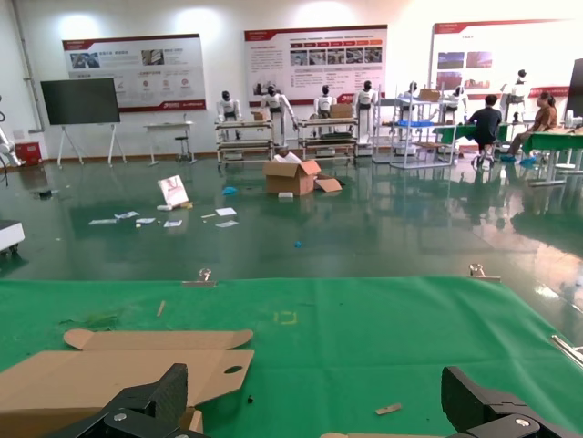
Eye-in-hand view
[INFO] camera depth of the spot at pixel (244, 51): 699 cm.
[INFO] farther from lens, the spot at pixel (430, 54) or the spot at pixel (379, 239): The spot at pixel (430, 54).
[INFO] farther object (the spot at pixel (315, 222) | the spot at pixel (158, 42)): The spot at pixel (158, 42).
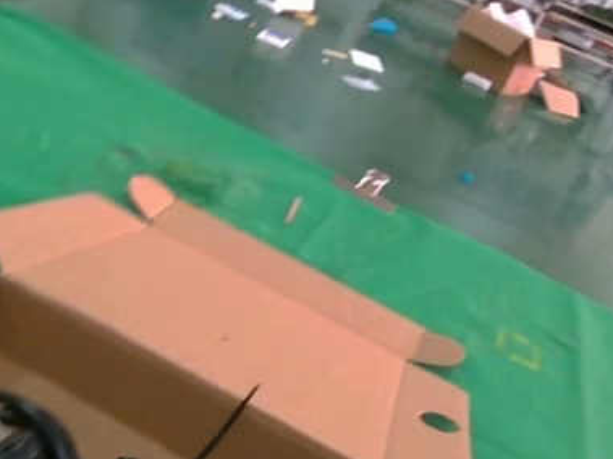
[INFO] camera depth of the spot at pixel (173, 194): 56 cm.
[INFO] farther from lens, the spot at pixel (363, 417) or the spot at pixel (317, 37): The spot at pixel (317, 37).
[INFO] farther object (the spot at pixel (70, 378) | the spot at pixel (96, 104)): The spot at pixel (96, 104).
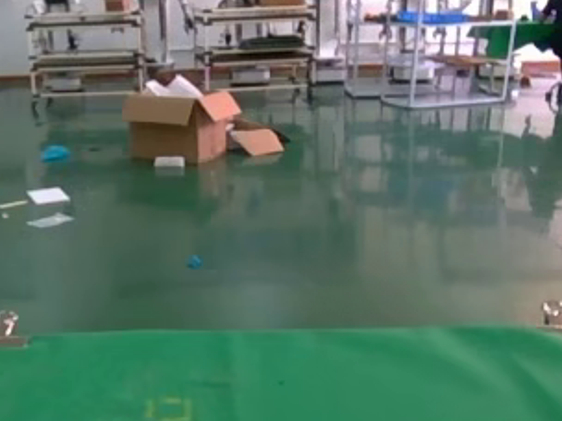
[INFO] camera depth of the spot at pixel (379, 111): 641 cm.
[INFO] farther from lens, the spot at pixel (494, 300) or the spot at pixel (494, 93): The spot at pixel (494, 93).
[INFO] farther object (the spot at pixel (400, 87) | the spot at pixel (459, 178)): The spot at pixel (400, 87).
